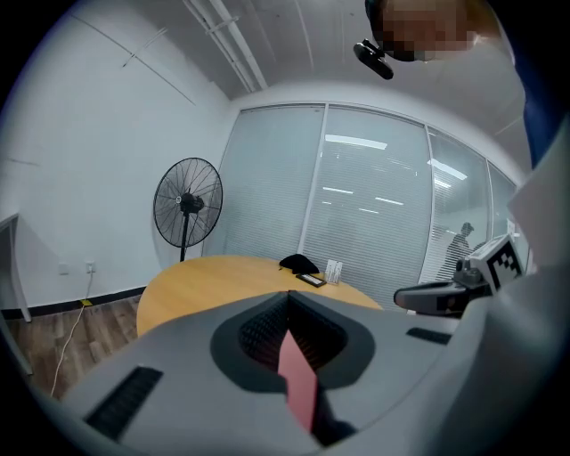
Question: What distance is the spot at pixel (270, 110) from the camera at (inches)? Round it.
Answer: 46 inches

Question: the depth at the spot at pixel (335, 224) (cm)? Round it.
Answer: 100 centimeters

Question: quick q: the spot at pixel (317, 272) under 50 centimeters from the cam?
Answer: No

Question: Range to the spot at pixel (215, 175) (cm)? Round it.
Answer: 101 centimeters

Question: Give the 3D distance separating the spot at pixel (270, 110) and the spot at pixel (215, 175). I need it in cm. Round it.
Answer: 94 centimeters

